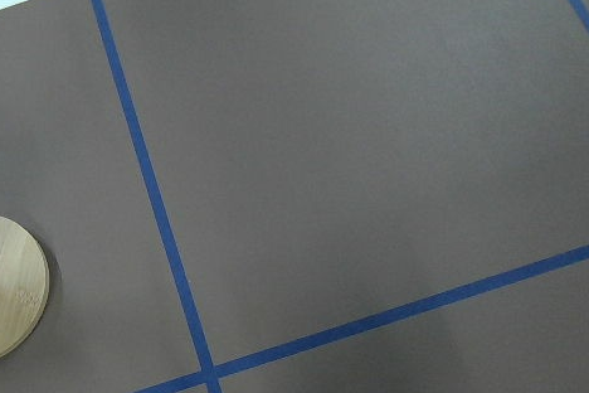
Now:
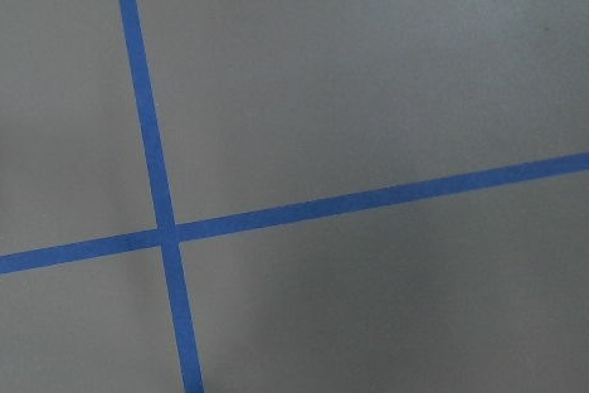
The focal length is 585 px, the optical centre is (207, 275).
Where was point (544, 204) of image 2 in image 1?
[479, 315]
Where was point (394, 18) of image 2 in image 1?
[349, 193]
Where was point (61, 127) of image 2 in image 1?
[125, 306]
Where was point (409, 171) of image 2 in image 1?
[376, 304]
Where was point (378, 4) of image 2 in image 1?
[336, 184]
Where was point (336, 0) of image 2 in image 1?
[306, 186]
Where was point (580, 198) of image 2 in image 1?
[506, 307]
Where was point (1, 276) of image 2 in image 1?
out of view
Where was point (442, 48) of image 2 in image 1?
[387, 210]
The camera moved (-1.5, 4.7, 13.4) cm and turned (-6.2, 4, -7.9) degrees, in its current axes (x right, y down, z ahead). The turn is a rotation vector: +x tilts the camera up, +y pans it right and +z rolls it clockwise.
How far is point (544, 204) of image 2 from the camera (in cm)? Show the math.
In image 1: (479, 315)
Lens distortion: small
With the camera's turn undone = (479, 315) rotated by (6.2, -4, 7.9) degrees = (426, 285)
Disparity in x = 426 − 544 = -118 px
Pixels from centre = 426 − 207 = 219 px
Depth = (focal length × move right − pixels from centre × move ahead) / disparity = (585 × (-1.5) − 219 × 13.4) / (-118) = (-877.5 − 2934.6) / (-118) = -3812.1 / (-118) = 32.3 cm
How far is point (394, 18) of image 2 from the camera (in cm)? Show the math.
In image 1: (349, 193)
Lens distortion: small
With the camera's turn undone = (349, 193) rotated by (6.2, -4, 7.9) degrees = (323, 147)
Disparity in y = 147 − 18 = 129 px
Pixels from centre = 147 − 275 = -128 px
Depth = (focal length × move down − pixels from centre × move ahead) / disparity = (585 × 4.7 − (-128) × 13.4) / 129 = (2749.5 − (-1715.2)) / 129 = 4464.7 / 129 = 34.6 cm
